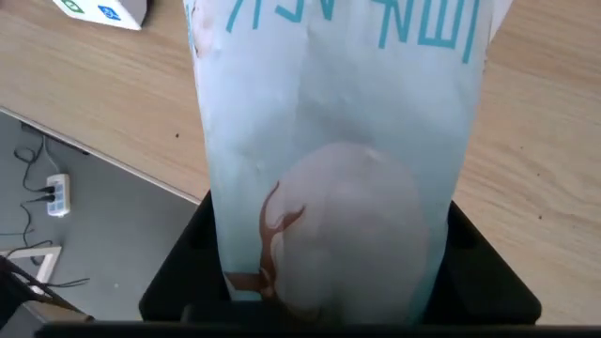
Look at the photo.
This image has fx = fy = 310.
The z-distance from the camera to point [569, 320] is 22cm.
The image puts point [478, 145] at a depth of 24cm.
